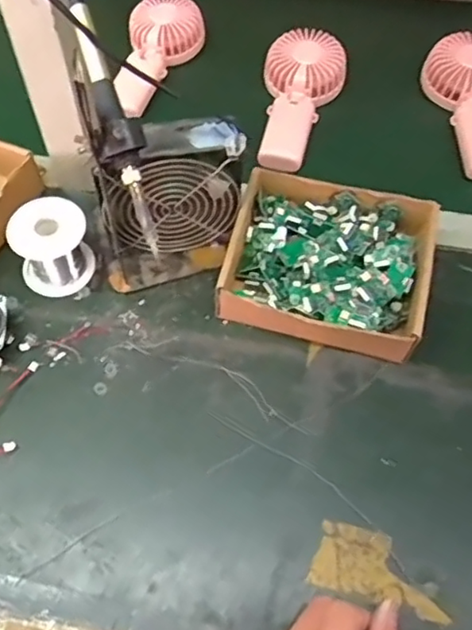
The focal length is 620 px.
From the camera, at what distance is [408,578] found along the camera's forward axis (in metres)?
0.448

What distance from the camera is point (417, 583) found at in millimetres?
447

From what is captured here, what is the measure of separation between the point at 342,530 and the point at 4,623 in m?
0.240

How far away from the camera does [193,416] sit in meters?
0.497

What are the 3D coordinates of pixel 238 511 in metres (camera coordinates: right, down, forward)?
(0.001, 0.143, 0.468)

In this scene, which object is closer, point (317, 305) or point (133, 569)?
point (133, 569)

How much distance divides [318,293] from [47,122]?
27.6 cm

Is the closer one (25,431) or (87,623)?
(87,623)

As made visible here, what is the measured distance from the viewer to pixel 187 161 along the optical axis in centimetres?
47.4

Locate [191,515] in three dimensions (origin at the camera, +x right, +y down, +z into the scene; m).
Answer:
(-0.033, 0.146, 0.465)

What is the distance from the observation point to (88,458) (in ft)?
1.575

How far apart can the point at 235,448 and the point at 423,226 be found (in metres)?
0.251

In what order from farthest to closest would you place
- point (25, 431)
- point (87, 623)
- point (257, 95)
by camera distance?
point (257, 95) → point (25, 431) → point (87, 623)

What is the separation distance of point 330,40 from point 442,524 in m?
0.486

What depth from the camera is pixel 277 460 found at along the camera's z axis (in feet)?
1.582

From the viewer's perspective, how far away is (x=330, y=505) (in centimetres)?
47.0

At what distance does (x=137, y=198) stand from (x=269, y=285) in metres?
0.162

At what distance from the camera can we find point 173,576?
448 millimetres

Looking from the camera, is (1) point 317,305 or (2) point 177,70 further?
(2) point 177,70

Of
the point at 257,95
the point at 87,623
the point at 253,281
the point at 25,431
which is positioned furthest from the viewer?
the point at 257,95

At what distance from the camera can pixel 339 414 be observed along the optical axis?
0.498m

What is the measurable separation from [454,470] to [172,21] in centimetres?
55.1

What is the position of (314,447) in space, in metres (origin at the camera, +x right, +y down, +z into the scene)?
(0.059, 0.100, 0.487)
